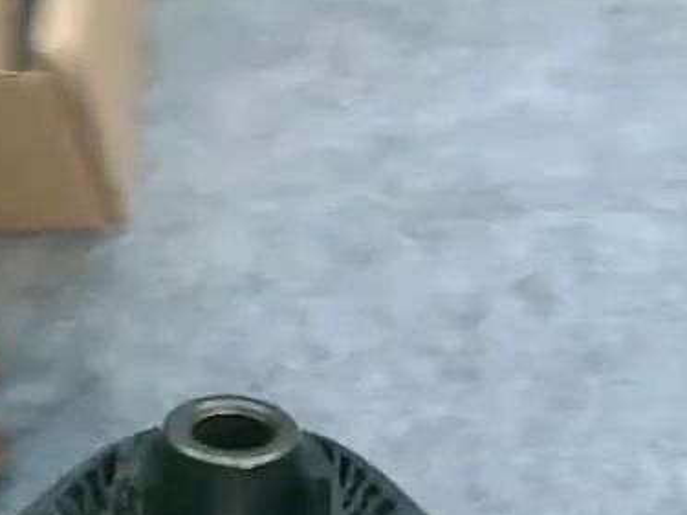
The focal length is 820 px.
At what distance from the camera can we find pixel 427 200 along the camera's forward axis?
21.1cm

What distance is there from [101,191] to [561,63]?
0.410 feet

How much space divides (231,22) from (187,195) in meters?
0.06

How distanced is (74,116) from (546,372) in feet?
0.39

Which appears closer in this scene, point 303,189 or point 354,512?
point 354,512

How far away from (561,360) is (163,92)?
0.402ft

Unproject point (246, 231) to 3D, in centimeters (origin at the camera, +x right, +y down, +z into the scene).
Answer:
(-2.4, -0.6, 20.7)

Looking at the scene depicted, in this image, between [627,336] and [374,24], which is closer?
[627,336]

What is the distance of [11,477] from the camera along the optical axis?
183 millimetres

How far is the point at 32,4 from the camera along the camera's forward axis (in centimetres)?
21.8

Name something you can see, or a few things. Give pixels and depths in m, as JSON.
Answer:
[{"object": "short dark cylindrical sleeve", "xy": [224, 508], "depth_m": 0.107}]

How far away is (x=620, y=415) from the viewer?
0.19m

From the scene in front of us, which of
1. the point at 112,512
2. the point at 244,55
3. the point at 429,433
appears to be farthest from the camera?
the point at 244,55

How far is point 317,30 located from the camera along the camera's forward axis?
0.769ft

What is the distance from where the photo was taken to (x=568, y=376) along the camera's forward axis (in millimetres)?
195

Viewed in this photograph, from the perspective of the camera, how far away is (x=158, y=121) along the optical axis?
8.54 inches

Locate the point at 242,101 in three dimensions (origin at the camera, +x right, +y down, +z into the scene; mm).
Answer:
(-27, -41, 221)

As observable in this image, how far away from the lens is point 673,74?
0.23 m
